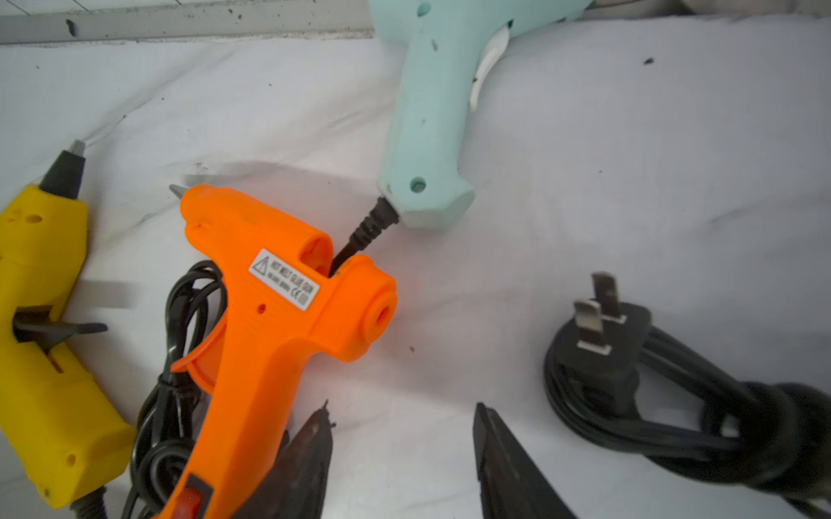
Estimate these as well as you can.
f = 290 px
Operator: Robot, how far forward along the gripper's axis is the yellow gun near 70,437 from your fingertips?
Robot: 1.3 cm from the fingertips.
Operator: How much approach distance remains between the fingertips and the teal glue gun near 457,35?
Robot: Roughly 6.6 cm.
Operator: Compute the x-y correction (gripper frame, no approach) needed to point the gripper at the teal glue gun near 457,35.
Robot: Move the gripper 1.8 cm to the right and 10.9 cm up.
